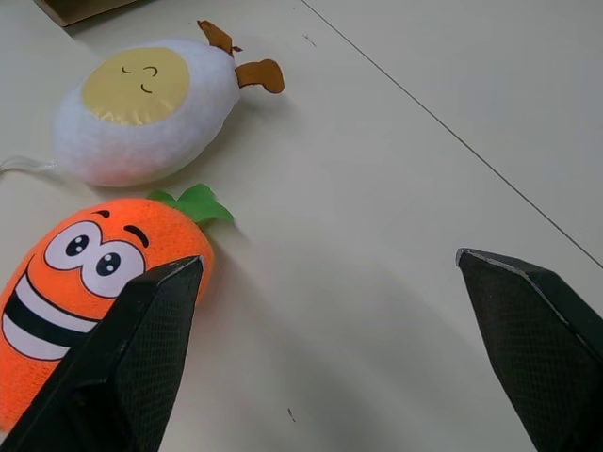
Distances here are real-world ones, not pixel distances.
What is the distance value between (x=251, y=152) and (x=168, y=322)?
0.15m

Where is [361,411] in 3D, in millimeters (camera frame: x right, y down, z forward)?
(28, 81, 160)

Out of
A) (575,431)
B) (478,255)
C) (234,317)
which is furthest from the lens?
(234,317)

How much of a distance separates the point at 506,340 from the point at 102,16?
31.0 centimetres

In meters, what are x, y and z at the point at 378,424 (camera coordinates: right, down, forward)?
(0.035, 0.085, 0.157)

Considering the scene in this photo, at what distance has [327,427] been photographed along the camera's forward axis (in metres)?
0.16

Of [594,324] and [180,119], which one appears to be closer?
[594,324]

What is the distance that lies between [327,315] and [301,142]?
0.342 ft

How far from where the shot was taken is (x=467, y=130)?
0.816ft

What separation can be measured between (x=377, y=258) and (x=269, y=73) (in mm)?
124

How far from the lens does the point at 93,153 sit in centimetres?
17.3

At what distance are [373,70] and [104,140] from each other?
0.593 feet

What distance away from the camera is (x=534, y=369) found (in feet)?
0.23

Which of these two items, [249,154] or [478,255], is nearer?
[478,255]

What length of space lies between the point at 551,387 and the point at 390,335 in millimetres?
110

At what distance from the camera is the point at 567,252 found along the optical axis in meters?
0.22

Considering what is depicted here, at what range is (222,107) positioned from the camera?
0.20 metres

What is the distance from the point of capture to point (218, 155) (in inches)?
8.38

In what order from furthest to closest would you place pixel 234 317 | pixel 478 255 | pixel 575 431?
pixel 234 317 → pixel 478 255 → pixel 575 431

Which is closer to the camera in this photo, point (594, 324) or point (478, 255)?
point (594, 324)

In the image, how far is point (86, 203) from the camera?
197 mm

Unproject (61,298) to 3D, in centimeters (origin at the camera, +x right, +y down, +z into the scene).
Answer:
(-8.6, 2.6, 13.4)

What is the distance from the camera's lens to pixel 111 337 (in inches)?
2.43
